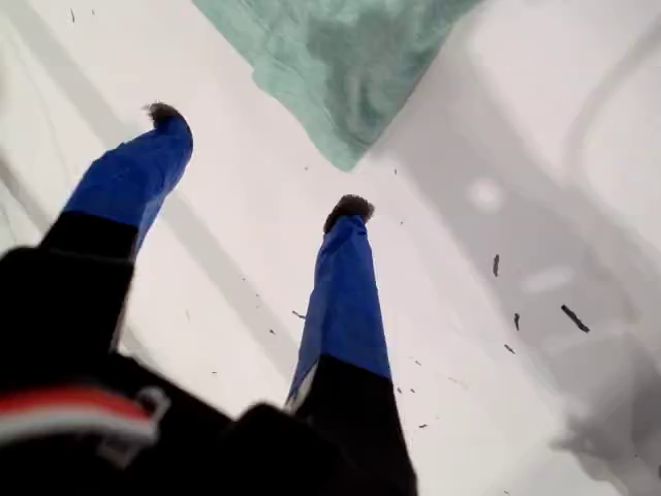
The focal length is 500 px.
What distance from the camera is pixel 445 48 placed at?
0.659ft

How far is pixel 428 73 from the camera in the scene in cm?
21.0

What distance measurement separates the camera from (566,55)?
0.595 ft

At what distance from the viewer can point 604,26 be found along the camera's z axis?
172mm

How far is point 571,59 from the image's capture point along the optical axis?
0.595 ft

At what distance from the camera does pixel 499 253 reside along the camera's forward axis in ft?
0.766

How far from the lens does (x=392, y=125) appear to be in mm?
229

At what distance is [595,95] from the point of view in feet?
0.601

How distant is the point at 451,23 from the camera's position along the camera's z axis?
196 mm
